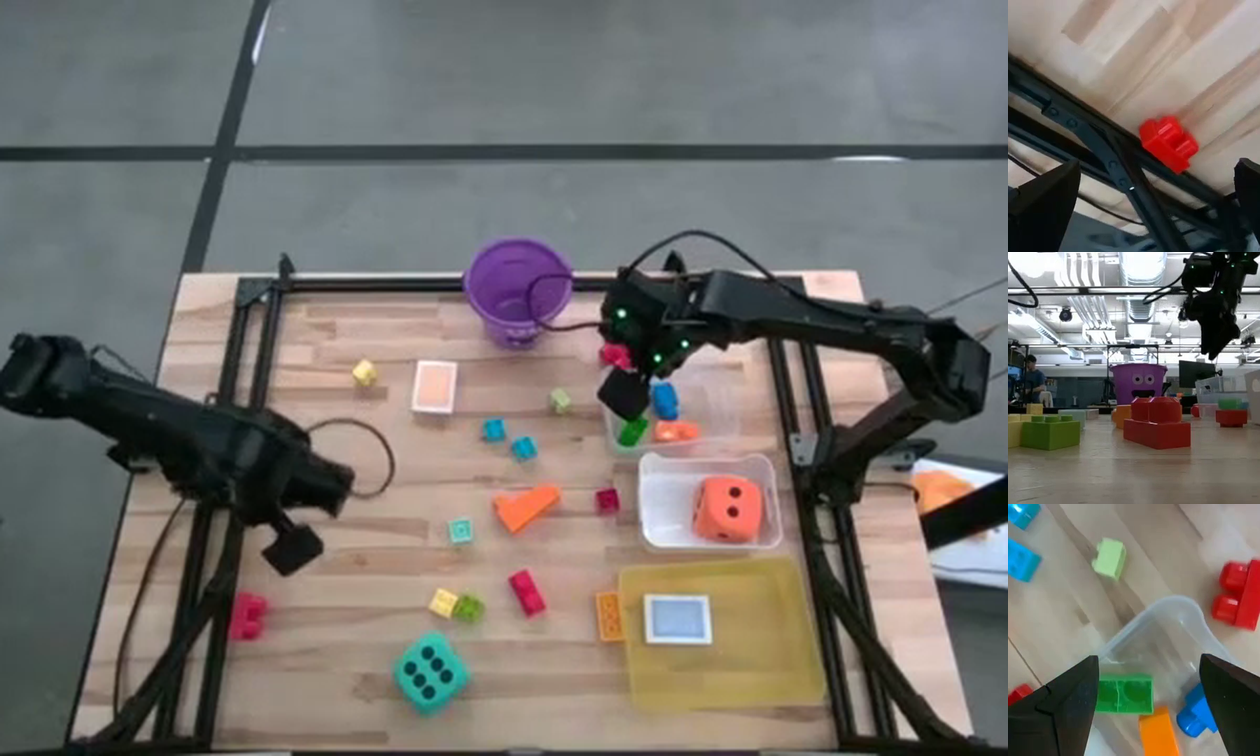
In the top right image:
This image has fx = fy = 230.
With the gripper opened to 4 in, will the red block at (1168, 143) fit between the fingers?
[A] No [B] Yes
[B]
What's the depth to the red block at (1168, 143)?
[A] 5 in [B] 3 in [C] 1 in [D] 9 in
[D]
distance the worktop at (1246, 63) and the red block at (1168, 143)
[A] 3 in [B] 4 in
[B]
